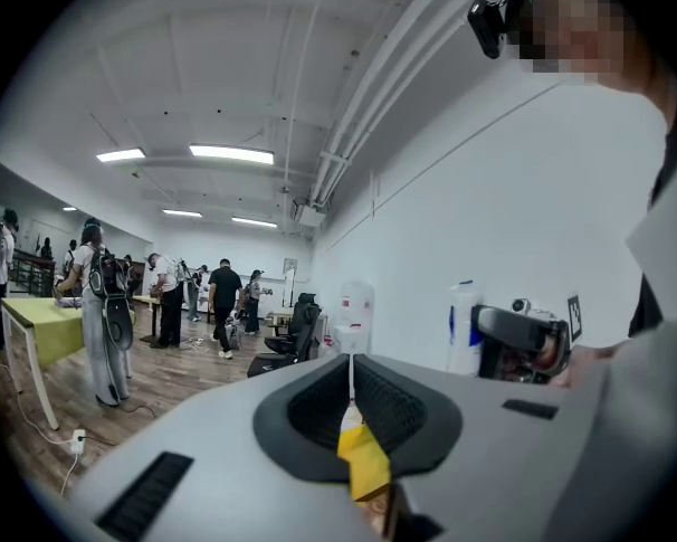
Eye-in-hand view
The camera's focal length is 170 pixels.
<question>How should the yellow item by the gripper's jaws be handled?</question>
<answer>Hold it gently between the jaws and avoid squeezing it too hard.</answer>
<question>what depth is the point at [363, 427] at
Measure in centimeters.</question>
<answer>38 centimetres.</answer>
<question>Which is the closer of the two, the point at pixel [466, 324] or the point at [350, 208]?</question>
<answer>The point at pixel [466, 324].</answer>
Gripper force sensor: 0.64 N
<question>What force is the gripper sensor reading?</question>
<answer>0.64 N</answer>
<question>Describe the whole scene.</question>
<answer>A wide, fisheye view looks past a grey gripper with dark jaws into a large room with white walls, a wooden-look floor and bright ceiling lights. Several people stand around tables on the left, some with packs on their backs, and there are black chairs near the middle. On the right, a person with a blurred face is close to the camera, near another gripper-like device.</answer>
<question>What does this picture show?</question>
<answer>It shows a gripper's view of a white-walled room where several people are standing and working near tables.</answer>
